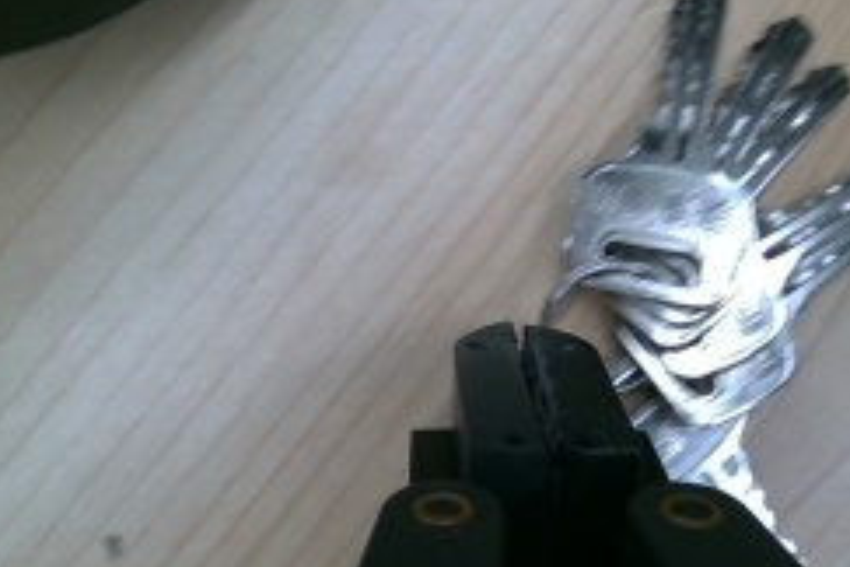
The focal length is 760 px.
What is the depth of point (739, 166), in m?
0.112
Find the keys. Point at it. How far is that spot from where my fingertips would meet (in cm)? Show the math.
Where the fingertips would meet: pixel (512, 391), depth: about 11.2 cm
Keys: pixel (708, 253), depth: about 11.1 cm
Ahead = object depth - fingertip depth = 11.1 - 11.2 = -0.1 cm
Right of the fingertips: about 2.9 cm
Down from the fingertips: about -2.0 cm
Total distance = sqrt(ahead^2 + right^2 + down^2) = sqrt((-0.1)^2 + 2.9^2 + (-2.0)^2) = 3.5 cm
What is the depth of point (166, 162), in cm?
11.1
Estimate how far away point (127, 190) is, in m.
0.110
